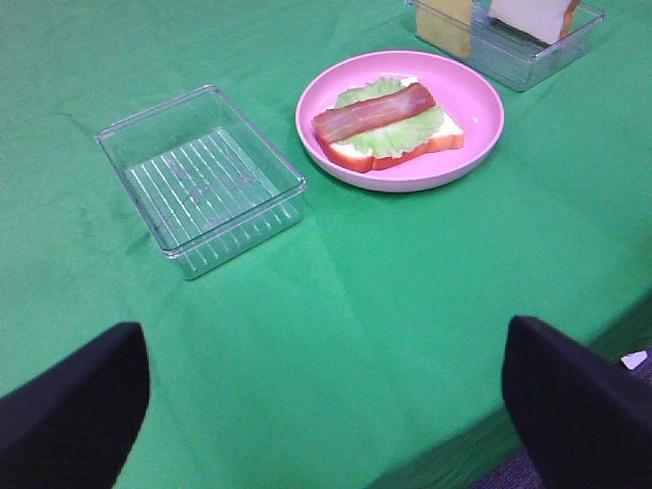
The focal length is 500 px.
### Which horizontal direction in the frame leads the reddish bacon strip to the round pink plate at (460,91)?
Right.

### I'm trying to figure out the layout here. Is the white bread slice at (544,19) on the left or the right of the reddish bacon strip in the photo?
Right.

### quick one: in the image, would the reddish bacon strip go down or up to get to the white bread slice?
Up.

